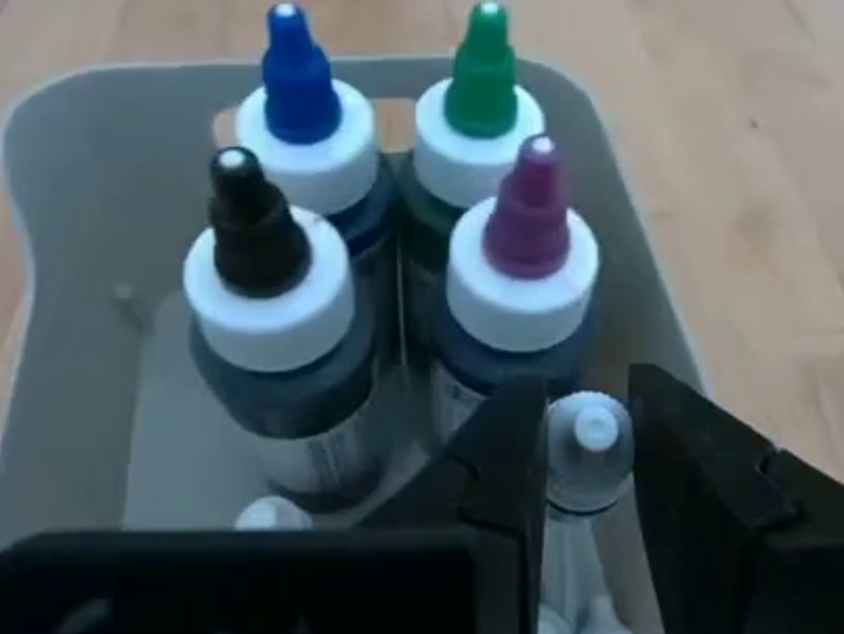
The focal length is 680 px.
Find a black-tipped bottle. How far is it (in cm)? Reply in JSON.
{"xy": [286, 322], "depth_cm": 11.3}
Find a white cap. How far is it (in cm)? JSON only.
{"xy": [588, 425], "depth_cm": 9.1}
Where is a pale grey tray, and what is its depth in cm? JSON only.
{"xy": [122, 450], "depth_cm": 18.2}
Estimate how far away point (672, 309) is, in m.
0.141
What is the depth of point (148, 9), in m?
0.301
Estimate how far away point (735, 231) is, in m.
0.264
